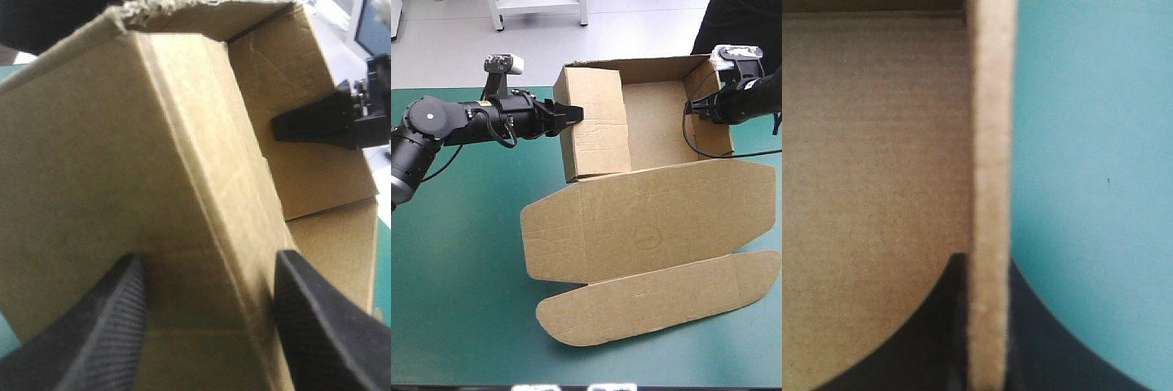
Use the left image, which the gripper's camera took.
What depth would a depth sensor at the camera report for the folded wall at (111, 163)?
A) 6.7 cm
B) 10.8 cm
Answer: B
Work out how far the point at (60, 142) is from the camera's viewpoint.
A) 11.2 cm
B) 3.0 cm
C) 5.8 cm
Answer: A
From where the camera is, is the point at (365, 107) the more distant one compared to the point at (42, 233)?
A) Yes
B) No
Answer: A
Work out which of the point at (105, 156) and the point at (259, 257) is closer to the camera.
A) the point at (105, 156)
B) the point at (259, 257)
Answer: A
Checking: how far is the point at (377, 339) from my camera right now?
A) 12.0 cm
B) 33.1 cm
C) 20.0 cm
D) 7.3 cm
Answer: D
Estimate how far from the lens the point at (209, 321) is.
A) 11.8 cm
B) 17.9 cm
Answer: A
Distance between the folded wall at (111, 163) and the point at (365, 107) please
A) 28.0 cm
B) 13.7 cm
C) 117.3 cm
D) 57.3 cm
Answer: A
